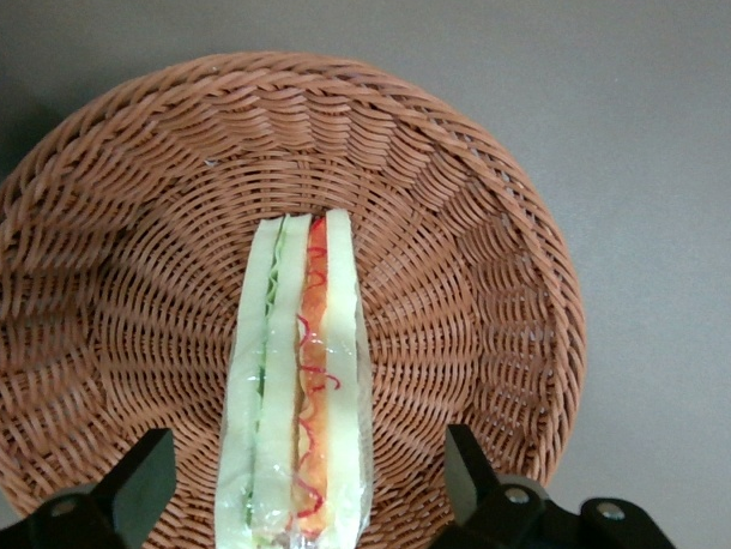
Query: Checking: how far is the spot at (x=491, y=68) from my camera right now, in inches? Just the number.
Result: 9.7
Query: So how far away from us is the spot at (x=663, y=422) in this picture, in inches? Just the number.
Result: 11.7
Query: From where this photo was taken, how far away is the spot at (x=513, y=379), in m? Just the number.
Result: 0.249
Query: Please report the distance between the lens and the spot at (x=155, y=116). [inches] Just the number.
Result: 7.8
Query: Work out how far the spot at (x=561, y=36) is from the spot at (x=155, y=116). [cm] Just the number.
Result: 20.7
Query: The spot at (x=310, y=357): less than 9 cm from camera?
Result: No.
